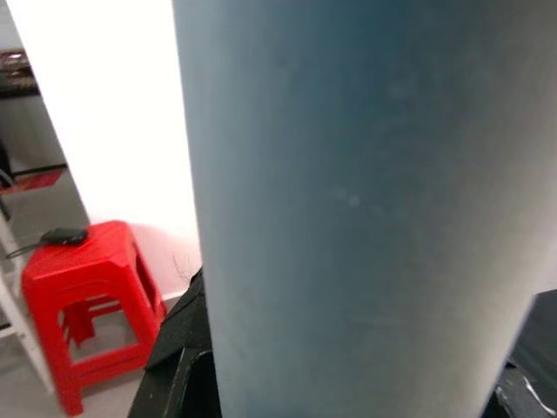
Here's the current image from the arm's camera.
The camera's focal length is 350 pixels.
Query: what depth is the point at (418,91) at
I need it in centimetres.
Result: 3.9 cm.
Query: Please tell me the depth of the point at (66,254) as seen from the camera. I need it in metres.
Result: 0.923 m.
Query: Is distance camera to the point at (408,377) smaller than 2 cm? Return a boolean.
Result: False
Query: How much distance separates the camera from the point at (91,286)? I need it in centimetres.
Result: 90.4 cm.
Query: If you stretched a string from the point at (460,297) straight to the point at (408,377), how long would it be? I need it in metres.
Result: 0.016 m.
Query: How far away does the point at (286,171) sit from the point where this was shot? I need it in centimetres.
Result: 4.4 cm.
